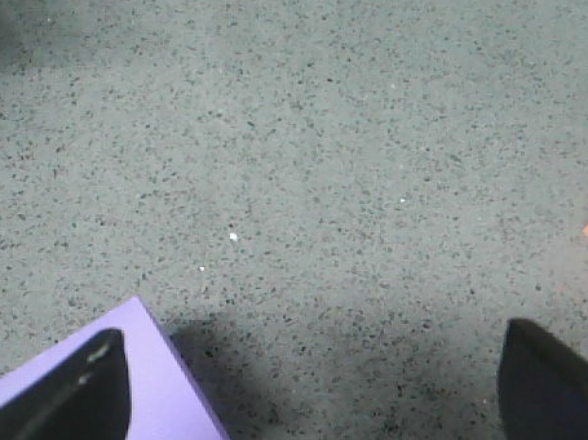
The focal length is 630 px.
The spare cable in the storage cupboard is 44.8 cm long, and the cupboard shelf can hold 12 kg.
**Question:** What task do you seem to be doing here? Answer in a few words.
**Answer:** Probably picking up or stacking blocks

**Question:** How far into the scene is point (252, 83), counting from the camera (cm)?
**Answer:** 33.8

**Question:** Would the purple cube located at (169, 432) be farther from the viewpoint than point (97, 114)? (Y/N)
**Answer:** N.

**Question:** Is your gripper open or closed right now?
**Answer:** The gripper is open.

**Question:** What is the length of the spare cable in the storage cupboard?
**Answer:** 44.8 cm

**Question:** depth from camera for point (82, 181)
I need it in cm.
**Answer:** 31.5

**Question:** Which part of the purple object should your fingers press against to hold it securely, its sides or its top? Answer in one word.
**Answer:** Sides

